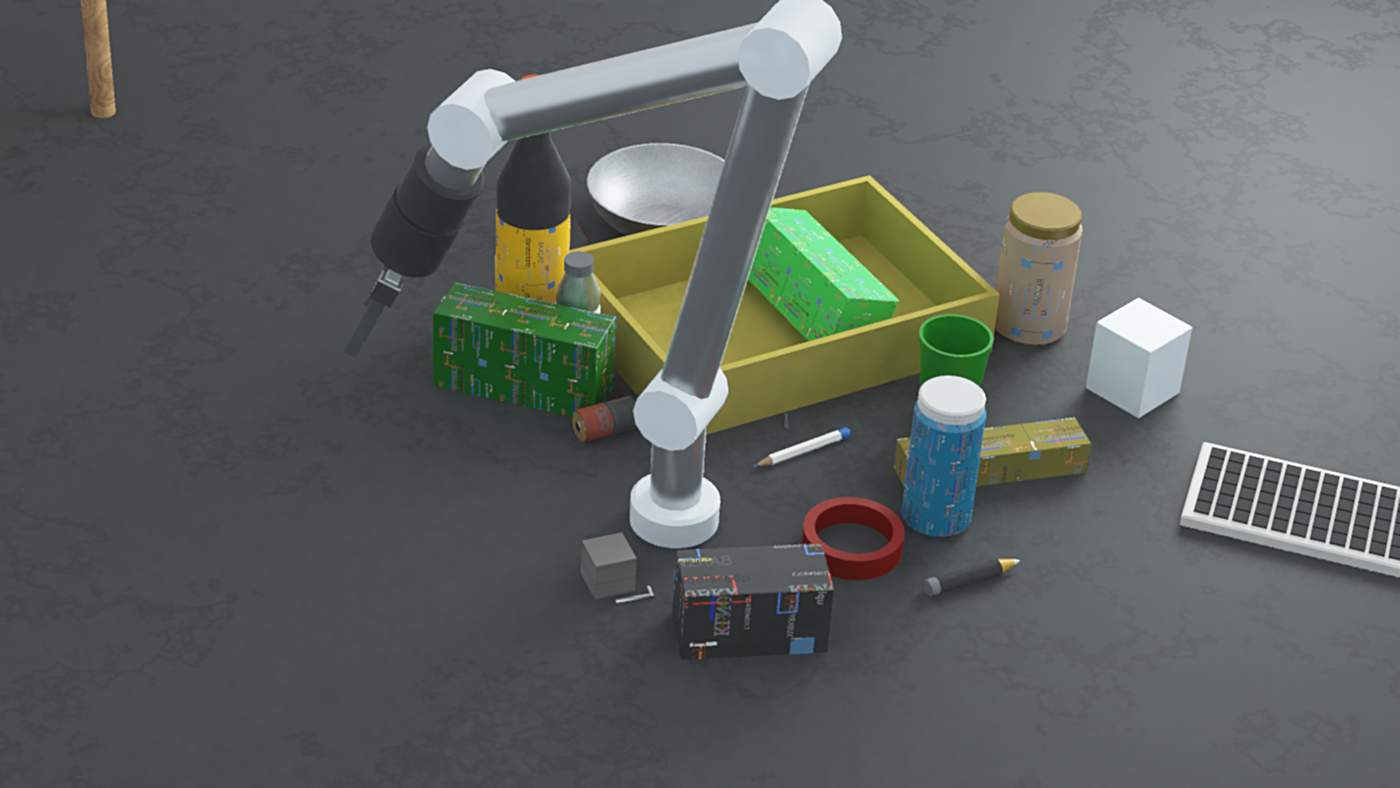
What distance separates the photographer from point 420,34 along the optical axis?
3333mm

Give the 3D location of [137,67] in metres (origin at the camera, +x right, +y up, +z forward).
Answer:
(-0.685, 0.397, 3.229)

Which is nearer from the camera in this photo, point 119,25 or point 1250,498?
point 1250,498

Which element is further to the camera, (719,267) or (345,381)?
(345,381)

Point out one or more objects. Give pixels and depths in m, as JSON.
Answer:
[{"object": "bowl", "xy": [654, 186], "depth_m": 3.043}, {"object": "jar", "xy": [1037, 268], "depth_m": 2.781}]

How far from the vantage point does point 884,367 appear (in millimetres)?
2763

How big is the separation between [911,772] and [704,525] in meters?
0.351

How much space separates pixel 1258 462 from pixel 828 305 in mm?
467

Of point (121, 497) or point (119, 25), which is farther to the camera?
point (119, 25)

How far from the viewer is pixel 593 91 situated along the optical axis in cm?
229.5

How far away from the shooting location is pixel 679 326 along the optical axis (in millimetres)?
2412

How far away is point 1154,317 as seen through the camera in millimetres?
2750

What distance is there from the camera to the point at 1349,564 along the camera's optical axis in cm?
256.7

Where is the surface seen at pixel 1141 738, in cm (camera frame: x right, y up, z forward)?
(39.2, -30.6, 235.7)

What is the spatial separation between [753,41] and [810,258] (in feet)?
2.035

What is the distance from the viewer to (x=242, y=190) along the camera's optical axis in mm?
3015

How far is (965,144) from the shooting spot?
318.3 centimetres

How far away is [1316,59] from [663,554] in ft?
4.385
